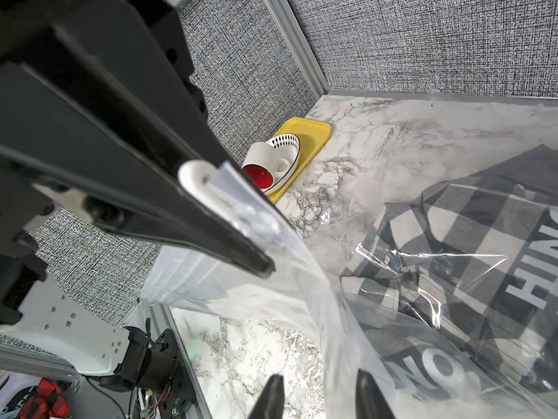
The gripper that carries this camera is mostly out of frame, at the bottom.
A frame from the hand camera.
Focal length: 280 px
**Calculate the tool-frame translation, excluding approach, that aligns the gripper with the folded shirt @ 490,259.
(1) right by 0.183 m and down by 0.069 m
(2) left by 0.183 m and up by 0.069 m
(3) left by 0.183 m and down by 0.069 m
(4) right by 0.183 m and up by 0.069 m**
(1) right by 0.183 m and down by 0.069 m

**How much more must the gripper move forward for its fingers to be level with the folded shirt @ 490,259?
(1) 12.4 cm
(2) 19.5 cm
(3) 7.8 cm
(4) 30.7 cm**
(2) 19.5 cm

